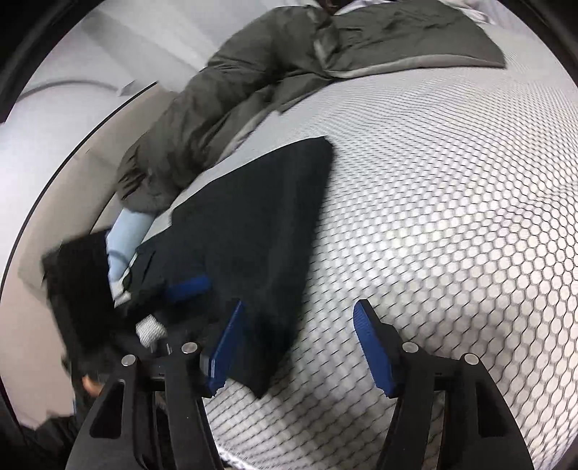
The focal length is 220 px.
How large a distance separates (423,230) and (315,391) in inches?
4.93

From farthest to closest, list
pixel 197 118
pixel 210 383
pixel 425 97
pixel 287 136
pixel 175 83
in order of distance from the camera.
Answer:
1. pixel 175 83
2. pixel 197 118
3. pixel 287 136
4. pixel 425 97
5. pixel 210 383

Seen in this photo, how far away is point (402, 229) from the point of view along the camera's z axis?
144 millimetres

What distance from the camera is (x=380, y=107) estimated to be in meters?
0.257

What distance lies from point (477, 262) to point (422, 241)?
0.042 metres

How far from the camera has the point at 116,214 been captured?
32.56 inches

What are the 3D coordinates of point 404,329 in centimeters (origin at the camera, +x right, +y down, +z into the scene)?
(6.0, 4.5, 10.7)

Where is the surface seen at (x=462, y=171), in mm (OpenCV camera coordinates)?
(134, -61, 134)

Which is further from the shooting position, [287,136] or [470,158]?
[287,136]

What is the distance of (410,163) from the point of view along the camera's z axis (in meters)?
0.171

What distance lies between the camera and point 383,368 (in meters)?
0.069

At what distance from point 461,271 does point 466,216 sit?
42 millimetres

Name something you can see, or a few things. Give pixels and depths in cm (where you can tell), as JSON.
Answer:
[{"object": "grey-green duvet", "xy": [224, 118], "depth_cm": 55.0}, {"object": "light blue pillow", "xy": [127, 235], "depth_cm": 65.1}, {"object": "pants", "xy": [260, 223]}]

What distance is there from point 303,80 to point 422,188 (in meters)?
0.486

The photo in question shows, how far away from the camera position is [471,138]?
0.140 metres

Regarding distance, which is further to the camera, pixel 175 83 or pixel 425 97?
pixel 175 83

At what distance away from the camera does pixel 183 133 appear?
52.9 centimetres

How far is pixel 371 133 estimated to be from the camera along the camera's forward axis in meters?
0.231
